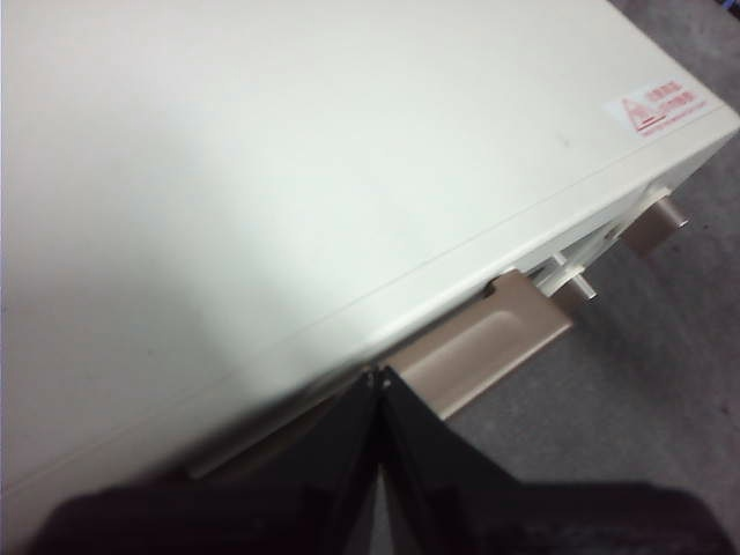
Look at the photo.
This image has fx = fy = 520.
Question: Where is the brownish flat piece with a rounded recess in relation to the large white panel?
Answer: The brownish piece is under the edge of the white panel.

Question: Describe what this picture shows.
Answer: A close view of a large white panel with a red-printed sticker near its corner, brownish parts and metal pins beneath its edge, a dark gripper at the bottom, and a grey surface below.

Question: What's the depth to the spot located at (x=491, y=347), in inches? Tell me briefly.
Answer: Close to 6.4in.

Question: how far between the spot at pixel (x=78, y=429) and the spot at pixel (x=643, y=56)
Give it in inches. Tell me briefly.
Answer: Just about 10.2in.

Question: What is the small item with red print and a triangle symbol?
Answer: A warning label

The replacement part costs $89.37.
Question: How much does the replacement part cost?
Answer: $89.37

